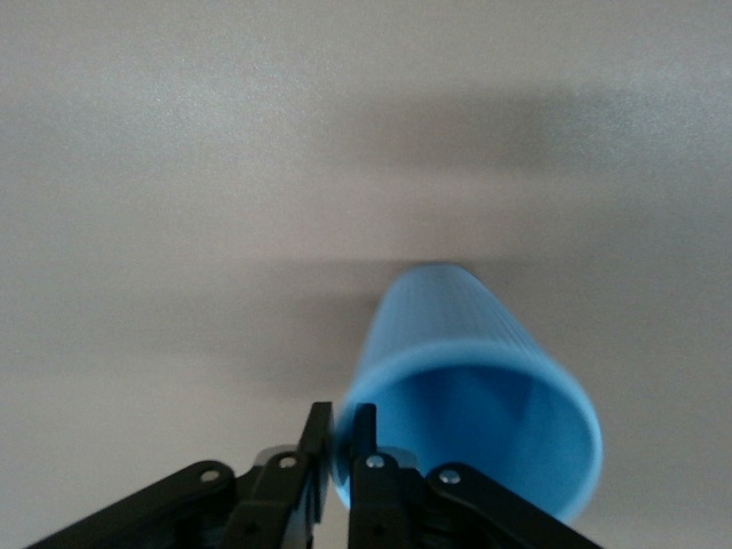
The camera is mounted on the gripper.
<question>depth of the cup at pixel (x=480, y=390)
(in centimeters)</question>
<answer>20.4 centimetres</answer>
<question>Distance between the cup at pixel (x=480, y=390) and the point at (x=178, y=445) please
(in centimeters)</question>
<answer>17.5 centimetres</answer>
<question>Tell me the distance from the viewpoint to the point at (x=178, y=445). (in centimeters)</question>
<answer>25.5 centimetres</answer>
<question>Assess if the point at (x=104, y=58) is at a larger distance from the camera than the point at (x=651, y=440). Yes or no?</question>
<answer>No</answer>
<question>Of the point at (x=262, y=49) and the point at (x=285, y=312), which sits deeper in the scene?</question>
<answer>The point at (x=285, y=312)</answer>
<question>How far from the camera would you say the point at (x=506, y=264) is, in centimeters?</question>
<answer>21.3 centimetres</answer>
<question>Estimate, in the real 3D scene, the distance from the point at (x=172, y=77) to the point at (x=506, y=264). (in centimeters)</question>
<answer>17.3 centimetres</answer>
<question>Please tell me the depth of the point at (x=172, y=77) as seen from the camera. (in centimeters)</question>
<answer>19.1 centimetres</answer>
